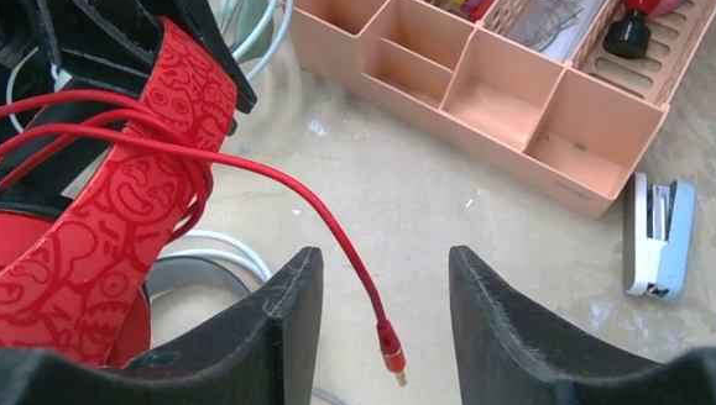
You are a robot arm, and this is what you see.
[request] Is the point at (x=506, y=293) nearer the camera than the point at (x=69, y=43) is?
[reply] yes
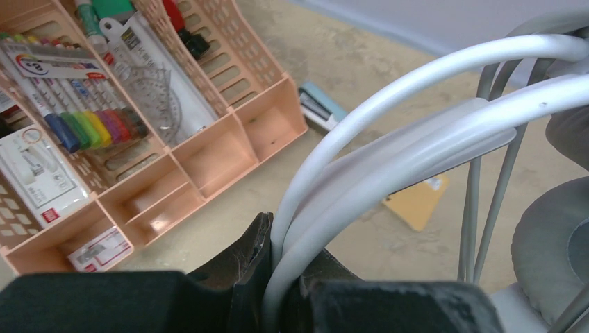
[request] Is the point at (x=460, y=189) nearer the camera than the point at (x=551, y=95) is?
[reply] no
